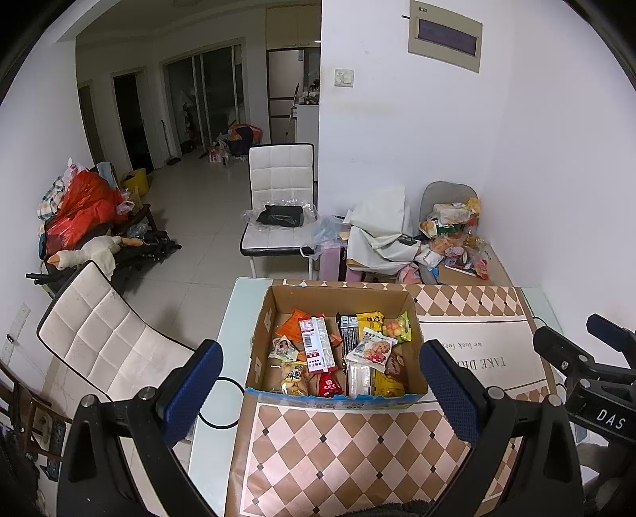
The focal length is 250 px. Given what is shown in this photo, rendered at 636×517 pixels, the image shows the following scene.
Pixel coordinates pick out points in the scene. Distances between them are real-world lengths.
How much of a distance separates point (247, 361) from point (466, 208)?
121.4cm

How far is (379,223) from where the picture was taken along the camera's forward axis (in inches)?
47.11

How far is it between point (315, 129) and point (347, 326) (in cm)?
225.3

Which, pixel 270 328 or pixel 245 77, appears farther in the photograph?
pixel 245 77

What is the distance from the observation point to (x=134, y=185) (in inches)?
94.51

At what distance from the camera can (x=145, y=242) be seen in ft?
4.997

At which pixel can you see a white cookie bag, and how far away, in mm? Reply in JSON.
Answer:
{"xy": [372, 350], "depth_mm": 457}

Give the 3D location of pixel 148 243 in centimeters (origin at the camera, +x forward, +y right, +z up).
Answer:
(153.8, -132.0, 21.1)

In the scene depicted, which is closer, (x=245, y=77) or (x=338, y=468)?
(x=338, y=468)

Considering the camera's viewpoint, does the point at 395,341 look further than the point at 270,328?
No

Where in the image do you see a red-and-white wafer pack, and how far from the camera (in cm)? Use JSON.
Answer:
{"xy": [316, 348], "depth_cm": 48.8}

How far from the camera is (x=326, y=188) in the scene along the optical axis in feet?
4.158

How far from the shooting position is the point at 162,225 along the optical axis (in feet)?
6.888

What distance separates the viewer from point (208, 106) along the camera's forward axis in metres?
3.160

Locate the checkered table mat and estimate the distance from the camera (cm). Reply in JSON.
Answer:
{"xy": [338, 449], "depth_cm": 38.3}

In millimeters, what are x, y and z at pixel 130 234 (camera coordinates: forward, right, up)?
(1434, -1440, 275)

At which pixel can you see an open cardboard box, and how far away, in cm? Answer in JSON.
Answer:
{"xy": [260, 330], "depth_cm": 48.5}

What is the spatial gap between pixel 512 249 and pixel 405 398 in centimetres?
100.0

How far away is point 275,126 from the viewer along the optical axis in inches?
129.21

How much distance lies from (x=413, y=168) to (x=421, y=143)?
0.482 ft

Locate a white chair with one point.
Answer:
[103, 342]

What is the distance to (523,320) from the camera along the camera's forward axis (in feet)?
1.910
